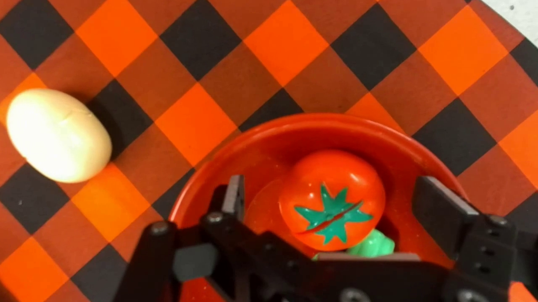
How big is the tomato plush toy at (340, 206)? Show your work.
True size: about 5.5 cm
Edges: (290, 170), (373, 229)
Size in pixels = sqrt((373 - 290)^2 + (229 - 170)^2) = 102 px
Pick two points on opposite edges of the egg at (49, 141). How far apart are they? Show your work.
True size: about 4.5 cm
Edges: (28, 163), (85, 106)
Size in pixels = sqrt((85 - 28)^2 + (163 - 106)^2) = 81 px
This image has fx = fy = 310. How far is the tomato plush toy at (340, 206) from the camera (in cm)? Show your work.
Distance = focal length * true size / size in pixels = 310 * 5.5 / 102 = 16.7 cm
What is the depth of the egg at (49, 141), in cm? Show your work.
Distance = focal length * true size / size in pixels = 310 * 4.5 / 81 = 17.2 cm
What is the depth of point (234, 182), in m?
0.146
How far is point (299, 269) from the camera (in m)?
0.085
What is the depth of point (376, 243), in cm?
18.0
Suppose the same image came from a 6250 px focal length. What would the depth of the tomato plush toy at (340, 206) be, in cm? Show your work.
Distance = focal length * true size / size in pixels = 6250 * 5.5 / 102 = 337.0 cm
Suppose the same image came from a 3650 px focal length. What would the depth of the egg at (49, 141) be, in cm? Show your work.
Distance = focal length * true size / size in pixels = 3650 * 4.5 / 81 = 202.8 cm
